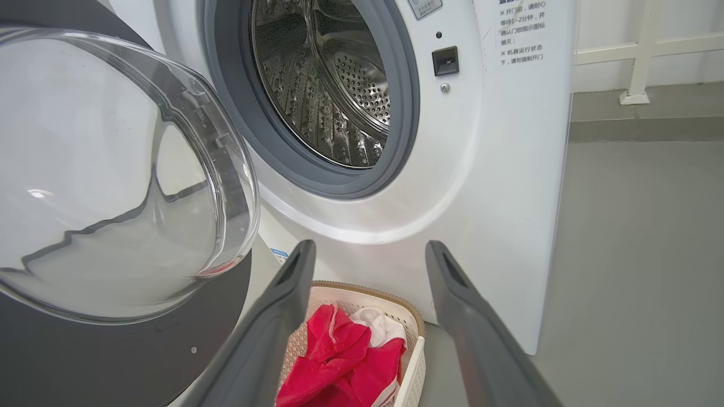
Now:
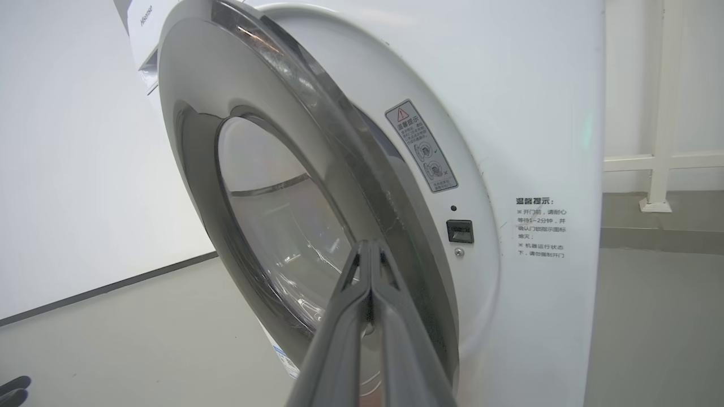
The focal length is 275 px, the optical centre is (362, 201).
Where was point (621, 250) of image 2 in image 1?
[598, 142]
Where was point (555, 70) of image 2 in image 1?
out of view
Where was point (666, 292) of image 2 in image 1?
[635, 174]
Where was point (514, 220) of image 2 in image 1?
[497, 25]
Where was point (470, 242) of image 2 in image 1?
[456, 72]
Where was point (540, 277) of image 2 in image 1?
[520, 86]
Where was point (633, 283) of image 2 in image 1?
[606, 169]
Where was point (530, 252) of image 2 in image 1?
[512, 59]
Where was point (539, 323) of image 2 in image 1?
[518, 138]
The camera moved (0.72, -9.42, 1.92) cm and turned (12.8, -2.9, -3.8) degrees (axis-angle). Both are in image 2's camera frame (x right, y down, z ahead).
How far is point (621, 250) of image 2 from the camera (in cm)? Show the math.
Same point in image 1: (598, 142)
Lens distortion: too large to triangulate
Estimated depth ≈ 78.8 cm
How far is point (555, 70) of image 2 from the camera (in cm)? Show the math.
Same point in image 1: out of view, so can't triangulate
Estimated depth ≈ 15.9 cm
